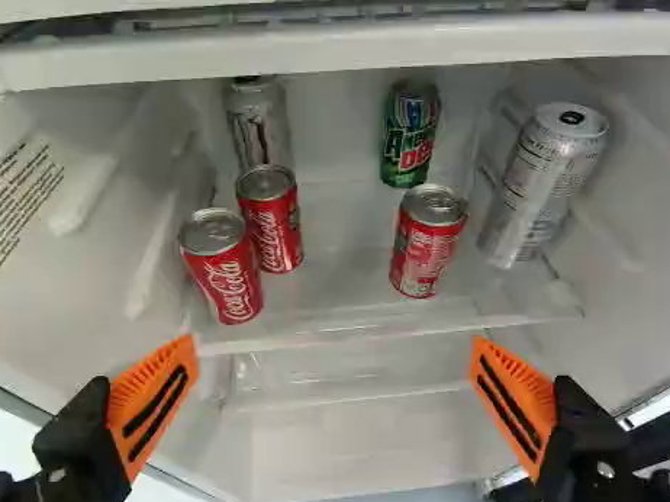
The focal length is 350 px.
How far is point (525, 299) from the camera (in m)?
0.361
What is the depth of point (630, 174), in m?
0.269
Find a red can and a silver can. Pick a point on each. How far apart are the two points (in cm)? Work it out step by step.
Red can: pixel (218, 251), depth ≈ 26.6 cm
Silver can: pixel (566, 135), depth ≈ 26.7 cm
Offset in the image plane ≈ 28.4 cm
Depth offset = 26.7 − 26.6 = 0.1 cm
Straight-line distance = √(offset in the image plane² + depth offset²) = √(28.4² + 0.1²) = 28.4 cm
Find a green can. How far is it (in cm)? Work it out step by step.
Position in the image: (414, 103)
Edge pixels: (384, 132), (433, 136)
Size in pixels = √((433 − 384)² + (136 − 132)²) = 49 px
Real size ≈ 5.8 cm
Depth = focal length × real size ÷ size in pixels = 350 × 5.8 ÷ 49 = 41.4 cm
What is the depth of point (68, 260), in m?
0.198
